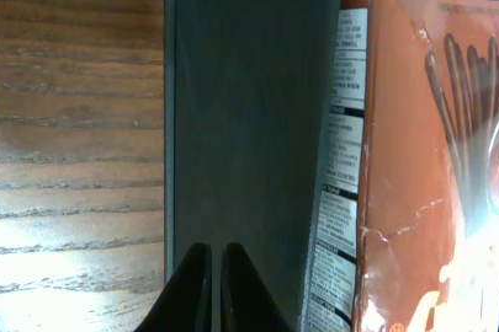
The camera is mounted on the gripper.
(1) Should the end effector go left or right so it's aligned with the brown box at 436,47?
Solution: right
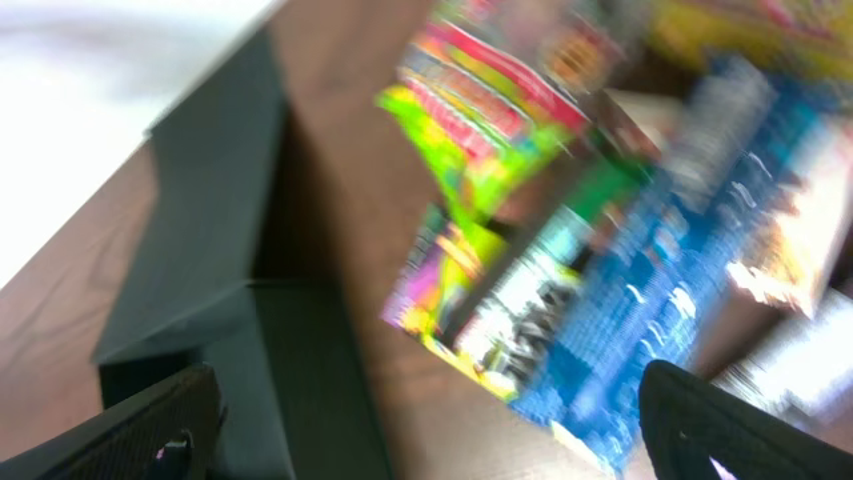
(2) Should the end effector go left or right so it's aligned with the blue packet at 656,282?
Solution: right
